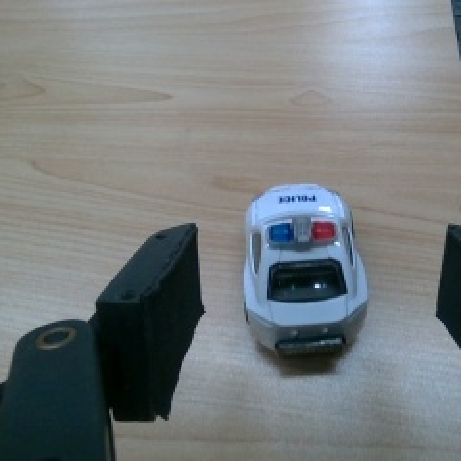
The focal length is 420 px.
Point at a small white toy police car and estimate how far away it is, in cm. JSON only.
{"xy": [304, 267], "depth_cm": 12.8}
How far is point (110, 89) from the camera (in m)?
0.22
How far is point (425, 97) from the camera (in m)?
0.21
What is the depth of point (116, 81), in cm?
22.7
